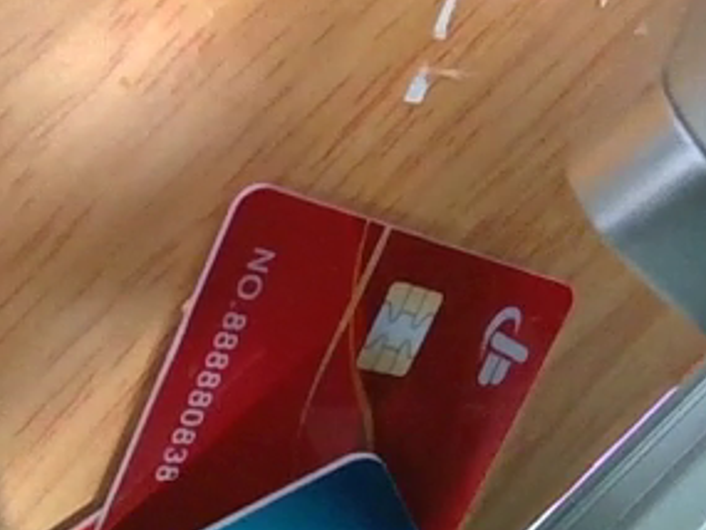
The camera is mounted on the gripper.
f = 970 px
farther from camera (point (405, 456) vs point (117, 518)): Point (405, 456).
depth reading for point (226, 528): 104 mm.
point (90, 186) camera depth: 84 mm.
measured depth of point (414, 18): 98 mm.
